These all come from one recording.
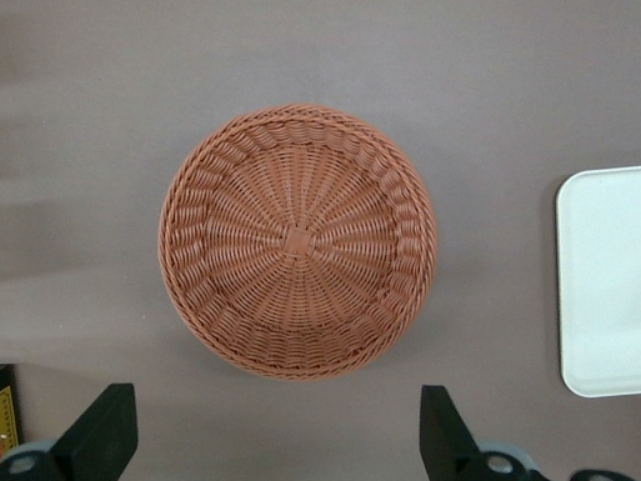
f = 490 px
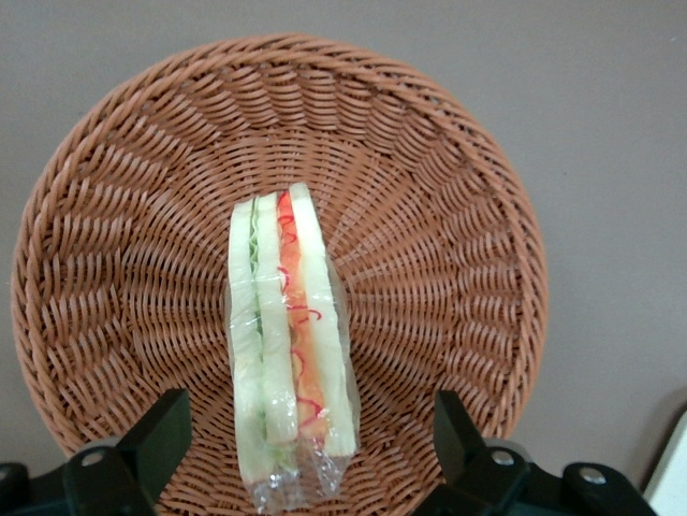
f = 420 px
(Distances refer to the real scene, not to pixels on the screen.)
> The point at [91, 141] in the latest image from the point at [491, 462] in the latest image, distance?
~0.229 metres
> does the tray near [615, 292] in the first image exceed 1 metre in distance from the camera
nope
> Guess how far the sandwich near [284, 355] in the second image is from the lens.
~0.174 metres
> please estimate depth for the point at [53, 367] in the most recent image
~0.235 metres
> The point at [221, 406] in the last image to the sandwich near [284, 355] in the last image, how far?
~0.128 metres
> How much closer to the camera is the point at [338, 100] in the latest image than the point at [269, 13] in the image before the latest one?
0.296 metres
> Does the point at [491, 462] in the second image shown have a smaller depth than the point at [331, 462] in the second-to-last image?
yep
